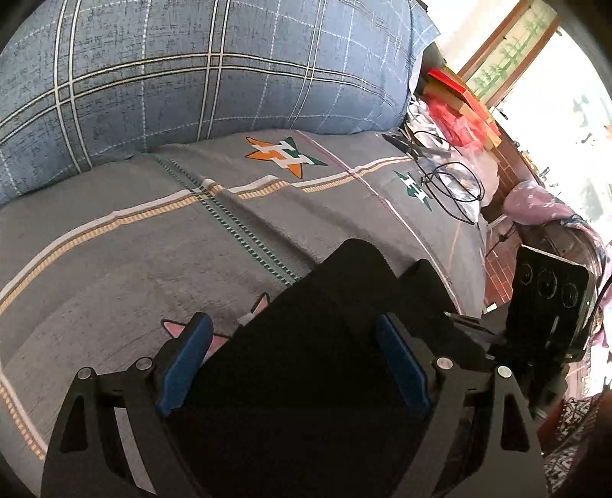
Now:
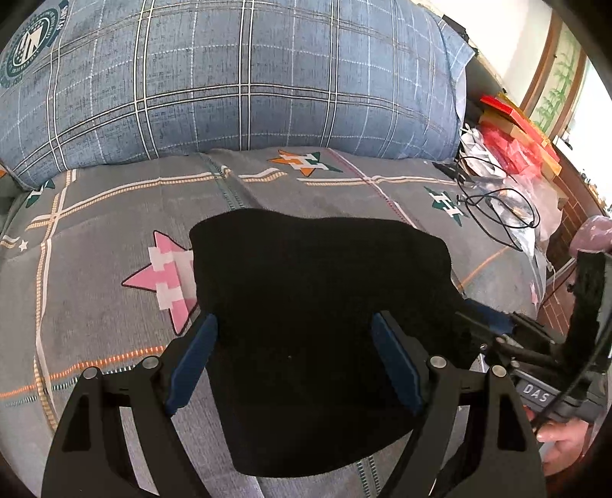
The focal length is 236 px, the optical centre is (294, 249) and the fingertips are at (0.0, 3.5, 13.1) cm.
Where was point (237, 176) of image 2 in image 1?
[229, 192]
